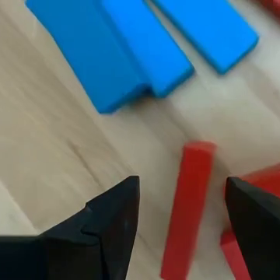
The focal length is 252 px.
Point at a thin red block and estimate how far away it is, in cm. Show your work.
Position in the image: (188, 206)
Edge pixels: (172, 208), (202, 213)
Apparent size = √((202 - 172)² + (213 - 208)²) = 30 px
Actual size ≈ 1.6 cm
Distance from the camera = focal length × actual size / apparent size = 252 × 1.6 / 30 = 13.4 cm
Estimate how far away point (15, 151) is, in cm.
18.9
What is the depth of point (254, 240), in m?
0.08
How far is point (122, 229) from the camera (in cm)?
7.3
